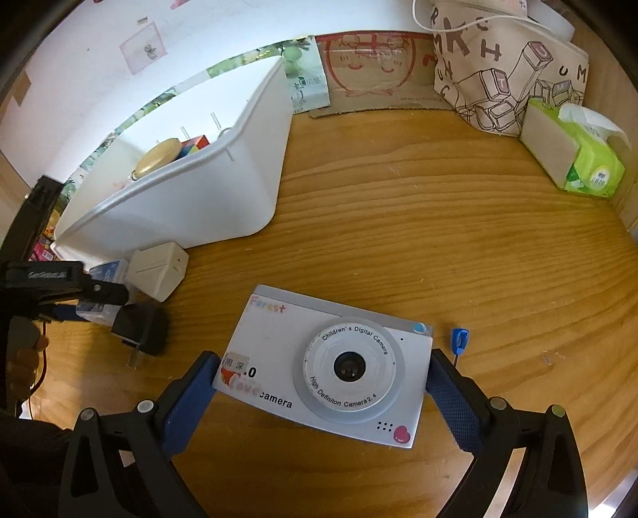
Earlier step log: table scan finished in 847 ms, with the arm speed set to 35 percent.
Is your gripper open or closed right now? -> Open, around the camera
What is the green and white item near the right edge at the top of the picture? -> A pack of tissues
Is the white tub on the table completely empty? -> No, there are a few items inside it.
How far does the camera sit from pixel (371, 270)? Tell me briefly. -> The depth is 154 mm.
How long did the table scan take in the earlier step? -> 847 ms
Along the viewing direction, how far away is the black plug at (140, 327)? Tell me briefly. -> It's about 141 mm away.
